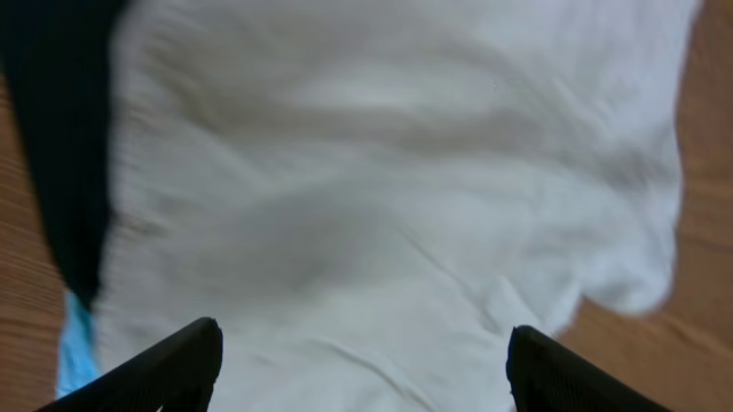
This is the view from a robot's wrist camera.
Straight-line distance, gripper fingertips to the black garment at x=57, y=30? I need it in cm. 23.3
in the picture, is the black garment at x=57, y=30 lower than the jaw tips no
